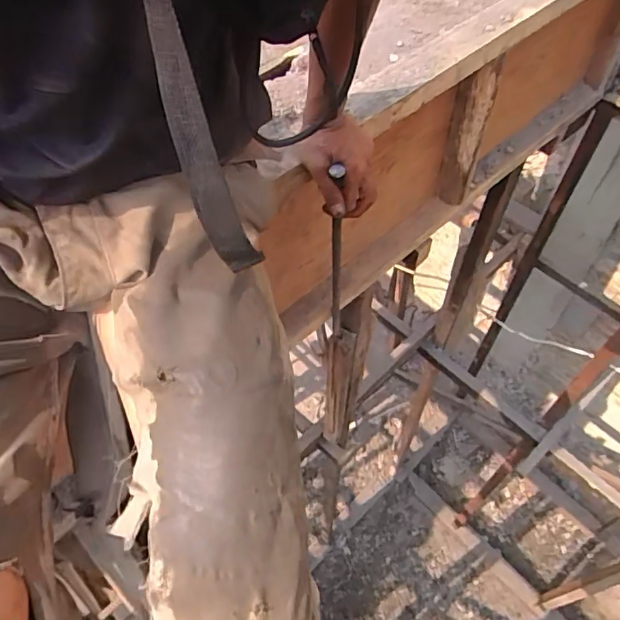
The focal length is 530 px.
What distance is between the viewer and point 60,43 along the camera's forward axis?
9.88 inches

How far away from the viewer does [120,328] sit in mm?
390

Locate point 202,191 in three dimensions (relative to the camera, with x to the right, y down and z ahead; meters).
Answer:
(-0.058, -0.063, 0.283)

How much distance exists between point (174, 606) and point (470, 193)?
0.981m

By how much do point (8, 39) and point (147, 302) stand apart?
0.185 meters

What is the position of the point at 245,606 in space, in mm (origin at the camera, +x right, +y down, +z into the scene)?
(-42, 191, 342)

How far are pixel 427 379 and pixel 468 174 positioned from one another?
169.8 centimetres

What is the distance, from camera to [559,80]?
1.180m

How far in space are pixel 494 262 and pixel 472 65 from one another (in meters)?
1.795

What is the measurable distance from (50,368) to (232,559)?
207mm

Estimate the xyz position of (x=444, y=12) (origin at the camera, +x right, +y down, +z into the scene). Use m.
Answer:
(0.223, -0.493, 0.878)

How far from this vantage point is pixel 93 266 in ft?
1.271

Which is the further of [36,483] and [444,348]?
[444,348]

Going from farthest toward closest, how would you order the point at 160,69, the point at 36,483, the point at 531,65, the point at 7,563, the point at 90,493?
the point at 531,65 > the point at 90,493 > the point at 36,483 > the point at 7,563 > the point at 160,69

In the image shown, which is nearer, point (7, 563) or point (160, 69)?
point (160, 69)

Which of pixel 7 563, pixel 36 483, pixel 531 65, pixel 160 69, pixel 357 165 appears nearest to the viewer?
pixel 160 69

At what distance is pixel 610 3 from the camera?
1.109 m

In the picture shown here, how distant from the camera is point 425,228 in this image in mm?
1099

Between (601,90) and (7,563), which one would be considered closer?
(7,563)

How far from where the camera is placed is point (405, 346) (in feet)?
7.258

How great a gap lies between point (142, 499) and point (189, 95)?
277 mm

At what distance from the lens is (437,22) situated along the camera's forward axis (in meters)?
0.860

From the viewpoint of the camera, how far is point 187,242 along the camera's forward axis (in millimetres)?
392
